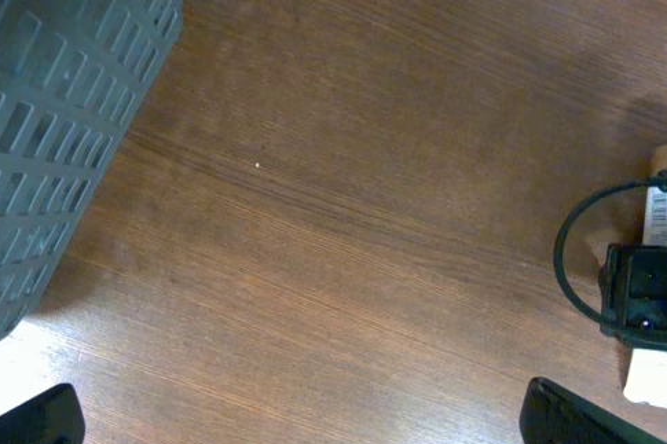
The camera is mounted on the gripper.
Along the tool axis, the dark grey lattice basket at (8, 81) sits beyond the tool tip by 141 mm.
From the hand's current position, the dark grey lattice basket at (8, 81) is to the left.
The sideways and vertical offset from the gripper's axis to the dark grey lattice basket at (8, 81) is 134 mm left and 52 mm up.
